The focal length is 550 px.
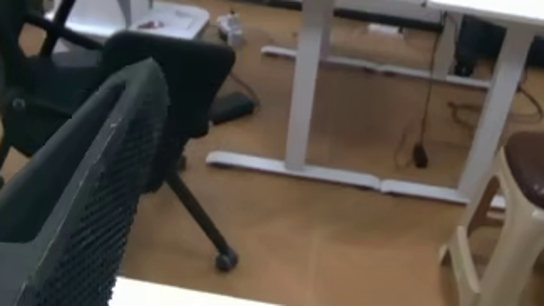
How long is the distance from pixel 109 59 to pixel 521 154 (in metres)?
0.925

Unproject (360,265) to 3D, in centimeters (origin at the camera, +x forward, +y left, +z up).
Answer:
(155.7, -25.6, -31.6)

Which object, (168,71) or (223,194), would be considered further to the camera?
(223,194)

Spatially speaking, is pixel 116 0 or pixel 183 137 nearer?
pixel 183 137

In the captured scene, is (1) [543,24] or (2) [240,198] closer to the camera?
(1) [543,24]

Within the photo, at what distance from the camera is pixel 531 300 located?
1469mm

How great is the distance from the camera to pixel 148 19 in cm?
216.5

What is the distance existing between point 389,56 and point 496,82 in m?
1.280

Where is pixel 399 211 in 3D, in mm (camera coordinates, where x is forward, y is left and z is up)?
(1761, -418, -190)

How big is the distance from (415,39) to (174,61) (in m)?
2.284

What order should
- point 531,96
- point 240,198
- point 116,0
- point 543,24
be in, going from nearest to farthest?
point 543,24 < point 240,198 < point 116,0 < point 531,96

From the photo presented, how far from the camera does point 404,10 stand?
312.8 centimetres

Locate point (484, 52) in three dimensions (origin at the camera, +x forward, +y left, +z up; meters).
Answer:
(2.725, -1.122, 0.528)

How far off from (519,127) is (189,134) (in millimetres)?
1685

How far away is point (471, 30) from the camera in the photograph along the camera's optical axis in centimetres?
264.8

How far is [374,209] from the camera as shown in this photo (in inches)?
69.01

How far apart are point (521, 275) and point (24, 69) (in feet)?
3.687

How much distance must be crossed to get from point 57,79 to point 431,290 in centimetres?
109.4

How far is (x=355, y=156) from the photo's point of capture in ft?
6.596

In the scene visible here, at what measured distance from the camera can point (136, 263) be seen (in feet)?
4.945

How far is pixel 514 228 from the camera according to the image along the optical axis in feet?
3.839

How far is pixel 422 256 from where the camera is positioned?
62.82 inches

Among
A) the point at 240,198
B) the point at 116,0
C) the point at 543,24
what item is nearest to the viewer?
the point at 543,24
